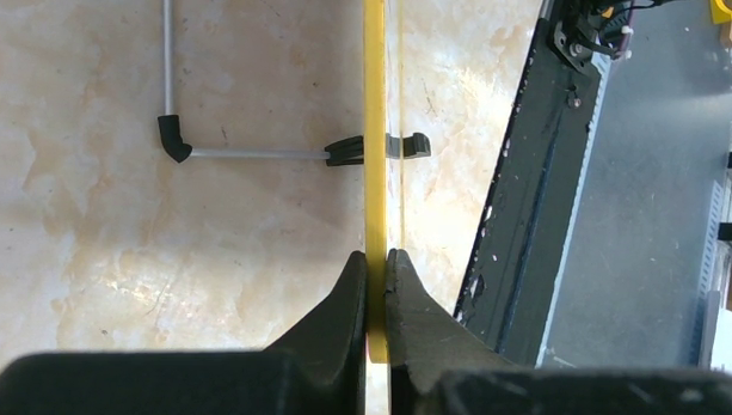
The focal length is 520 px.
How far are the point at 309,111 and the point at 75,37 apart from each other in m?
0.14

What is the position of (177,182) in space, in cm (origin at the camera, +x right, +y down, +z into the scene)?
(-10.3, -1.4, 28.4)

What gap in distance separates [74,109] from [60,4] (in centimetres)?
5.1

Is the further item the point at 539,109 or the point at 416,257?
the point at 539,109

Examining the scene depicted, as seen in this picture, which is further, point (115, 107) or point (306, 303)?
point (306, 303)

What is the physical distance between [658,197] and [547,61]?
28.4 centimetres

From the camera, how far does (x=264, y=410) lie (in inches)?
1.31

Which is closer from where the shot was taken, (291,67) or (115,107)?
(115,107)

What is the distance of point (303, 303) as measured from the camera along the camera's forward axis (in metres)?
0.33

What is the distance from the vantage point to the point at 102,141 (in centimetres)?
26.1

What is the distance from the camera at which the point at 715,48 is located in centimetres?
79.6

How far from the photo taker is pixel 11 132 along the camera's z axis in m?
0.24

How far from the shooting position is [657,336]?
2.132 feet

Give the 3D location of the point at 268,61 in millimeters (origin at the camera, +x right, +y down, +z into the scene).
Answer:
(-60, -90, 317)

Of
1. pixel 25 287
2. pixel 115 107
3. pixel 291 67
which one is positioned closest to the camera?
pixel 25 287

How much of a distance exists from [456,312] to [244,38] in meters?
0.26

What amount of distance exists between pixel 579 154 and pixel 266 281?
371 mm

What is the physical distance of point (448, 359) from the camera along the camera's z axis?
0.08m

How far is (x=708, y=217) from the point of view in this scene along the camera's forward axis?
0.77 metres

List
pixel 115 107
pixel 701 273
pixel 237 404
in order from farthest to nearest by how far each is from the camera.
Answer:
pixel 701 273
pixel 115 107
pixel 237 404

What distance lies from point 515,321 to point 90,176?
1.181ft

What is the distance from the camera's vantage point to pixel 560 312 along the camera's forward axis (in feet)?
1.67

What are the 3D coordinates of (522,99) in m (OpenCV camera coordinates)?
(0.147, -0.101, 0.477)
